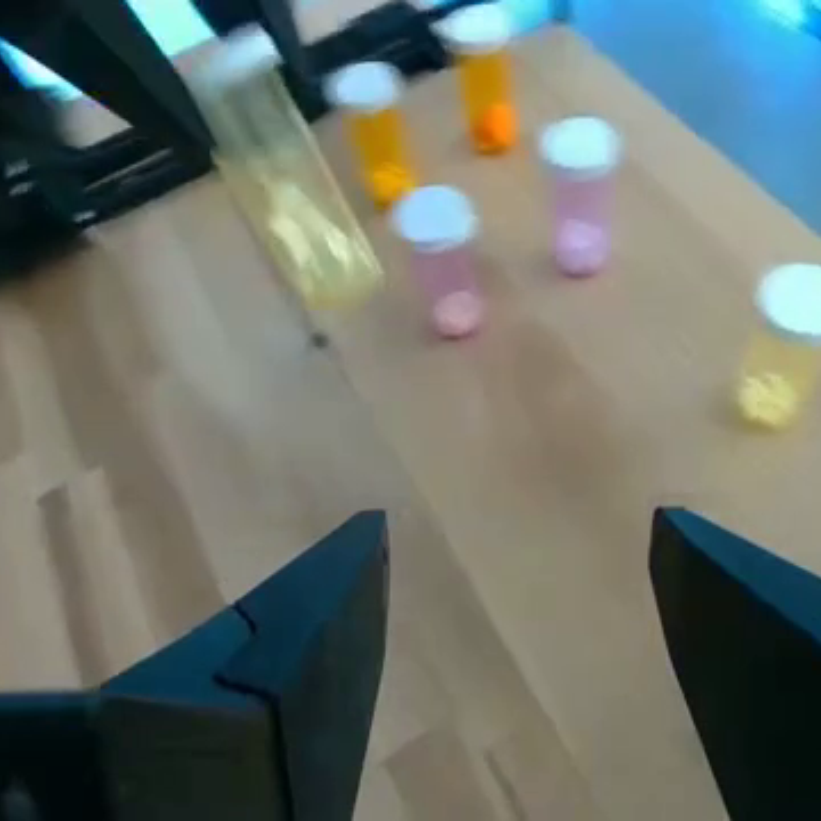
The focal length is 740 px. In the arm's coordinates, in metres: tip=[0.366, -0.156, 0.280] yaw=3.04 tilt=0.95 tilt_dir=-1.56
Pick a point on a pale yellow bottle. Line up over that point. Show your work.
Pale yellow bottle: pixel (803, 295)
Where the gripper would land: (567, 724)
Gap right in the image ≈ 0.080 m
Gap up in the image ≈ 0.104 m
Image right, in the arm's axes = (cos(yaw), sin(yaw)) = (cos(3.04), sin(3.04)) = (-0.995, 0.101)
Image up, in the arm's axes = (-sin(yaw), cos(yaw)) = (-0.101, -0.995)
Move = gap right * image right + gap up * image up = 0.080 * (-0.995, 0.101) + 0.104 * (-0.101, -0.995) = (-0.090, -0.095) m
New position = tip + move = (0.366, -0.156) + (-0.090, -0.095) = (0.276, -0.251) m
Distance to move = sqrt((-0.090)^2 + (-0.095)^2) = 0.131 m
Lined up already (within 0.02 m)? 0.131 >= 0.02, so no
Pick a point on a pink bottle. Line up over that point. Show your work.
Pink bottle: pixel (575, 140)
Where the gripper would land: (567, 724)
Gap right in the image ≈ 0.020 m
Gap up in the image ≈ 0.183 m
Image right, in the arm's axes = (cos(yaw), sin(yaw)) = (cos(3.04), sin(3.04)) = (-0.995, 0.101)
Image up, in the arm's axes = (-sin(yaw), cos(yaw)) = (-0.101, -0.995)
Move = gap right * image right + gap up * image up = 0.020 * (-0.995, 0.101) + 0.183 * (-0.101, -0.995) = (-0.038, -0.180) m
New position = tip + move = (0.366, -0.156) + (-0.038, -0.180) = (0.328, -0.336) m
Distance to move = sqrt((-0.038)^2 + (-0.180)^2) = 0.184 m
Lined up already (within 0.02 m)? 0.184 >= 0.02, so no
